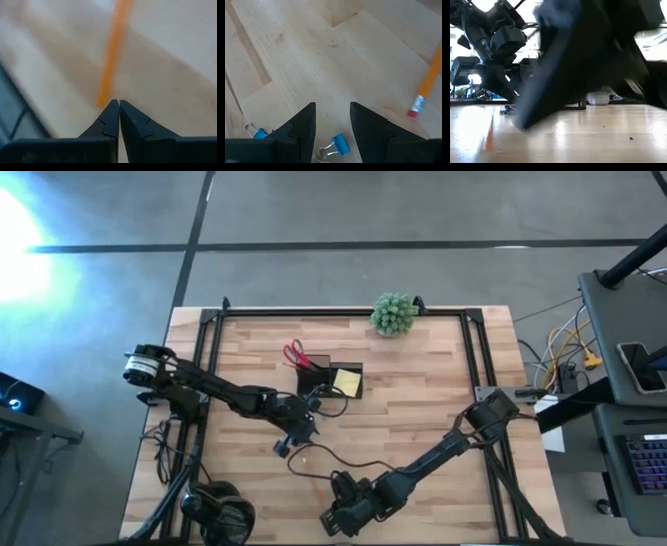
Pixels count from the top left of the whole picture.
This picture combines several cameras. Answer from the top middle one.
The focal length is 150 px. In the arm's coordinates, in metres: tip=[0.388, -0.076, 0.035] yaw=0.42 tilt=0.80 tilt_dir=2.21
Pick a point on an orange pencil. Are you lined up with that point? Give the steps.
Orange pencil: pixel (433, 68)
Going straight down, the gripper lands at: (337, 115)
Offset right in the picture ~ 0.089 m
Offset up in the picture ~ 0.039 m
Picture right, in the arm's axes = (cos(yaw), sin(yaw)) = (cos(0.42), sin(0.42)) = (0.913, 0.408)
Picture up, in the arm's axes = (-sin(yaw), cos(yaw)) = (-0.408, 0.913)
Move = offset right * picture right + offset up * picture up = 0.089 * (0.913, 0.408) + 0.039 * (-0.408, 0.913) = (0.065, 0.072) m
New position = tip + move = (0.388, -0.076) + (0.065, 0.072) = (0.453, -0.004) m
Distance to move = sqrt(0.065**2 + 0.072**2) = 0.097 m
Lined up (within 0.02 m)? 0.097 >= 0.02, so no
